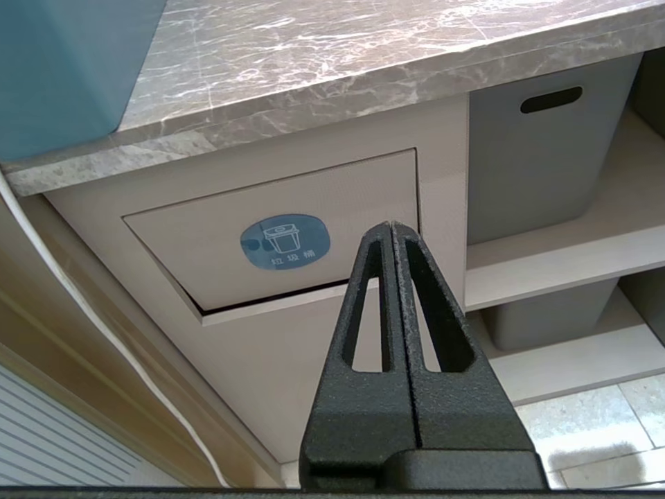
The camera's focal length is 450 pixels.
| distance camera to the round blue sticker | 52.8 cm |
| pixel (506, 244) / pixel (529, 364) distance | 42.1 cm |
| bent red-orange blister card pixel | Bent red-orange blister card not found |
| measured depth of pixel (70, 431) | 50.7 cm |
